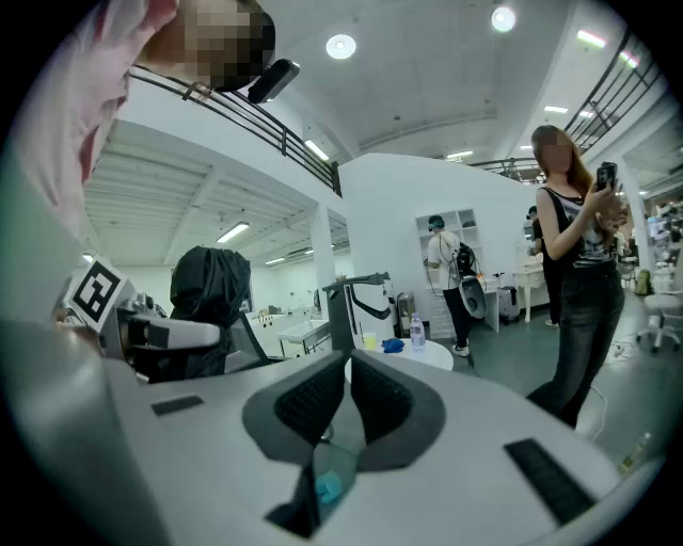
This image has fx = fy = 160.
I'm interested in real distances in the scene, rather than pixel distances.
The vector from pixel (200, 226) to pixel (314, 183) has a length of 2.6 m.
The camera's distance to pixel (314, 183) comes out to 2.5 m.
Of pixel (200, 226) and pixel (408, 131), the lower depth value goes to pixel (200, 226).
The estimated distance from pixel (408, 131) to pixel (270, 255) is 7.0 m.
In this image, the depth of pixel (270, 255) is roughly 5.5 m.
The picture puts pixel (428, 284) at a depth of 2.5 m.
